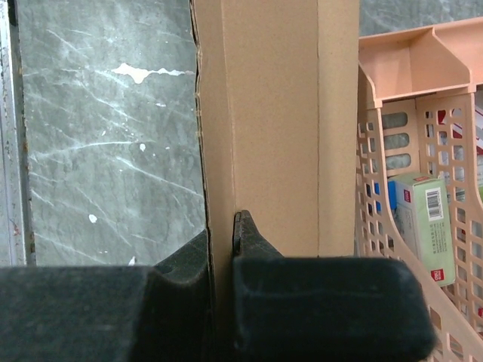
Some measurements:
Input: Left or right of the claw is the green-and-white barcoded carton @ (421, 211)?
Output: right
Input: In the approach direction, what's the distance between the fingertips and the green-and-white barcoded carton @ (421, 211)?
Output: 7.9 cm
